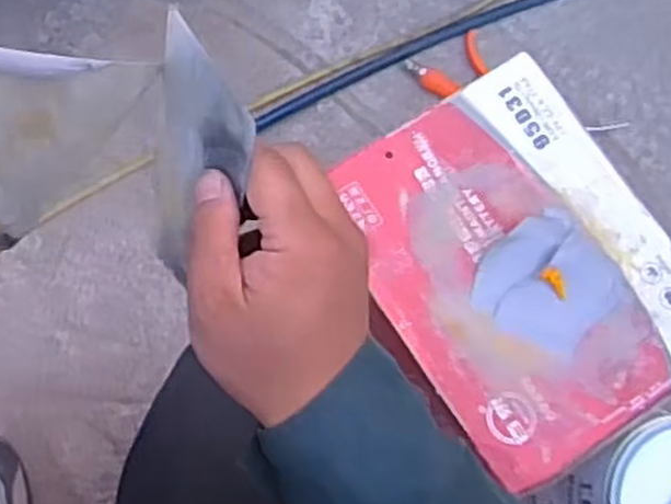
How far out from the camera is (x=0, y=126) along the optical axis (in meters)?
0.33

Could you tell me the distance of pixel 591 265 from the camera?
0.77m

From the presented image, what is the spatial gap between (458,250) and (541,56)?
1.211 ft

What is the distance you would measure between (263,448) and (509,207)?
0.43 m

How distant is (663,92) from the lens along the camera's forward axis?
3.374 feet

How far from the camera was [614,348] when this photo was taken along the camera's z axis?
0.77 metres

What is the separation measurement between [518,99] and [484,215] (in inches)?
4.59

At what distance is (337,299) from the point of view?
372mm

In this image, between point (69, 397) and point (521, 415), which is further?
point (69, 397)

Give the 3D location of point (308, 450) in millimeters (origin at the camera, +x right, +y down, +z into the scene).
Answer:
(-13, 87, 383)

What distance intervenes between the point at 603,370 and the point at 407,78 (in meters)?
0.41

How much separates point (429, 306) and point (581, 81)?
418mm

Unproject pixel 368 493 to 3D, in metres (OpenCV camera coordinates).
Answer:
(0.013, 0.104, 0.383)

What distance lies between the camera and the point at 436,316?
2.465 ft

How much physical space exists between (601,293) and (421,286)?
0.15 metres

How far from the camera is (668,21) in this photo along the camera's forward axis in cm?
105.3

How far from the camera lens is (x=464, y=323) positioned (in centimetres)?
75.3

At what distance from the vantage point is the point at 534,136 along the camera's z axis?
80.6 centimetres

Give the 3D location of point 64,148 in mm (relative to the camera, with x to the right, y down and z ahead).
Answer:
(-124, -47, 378)
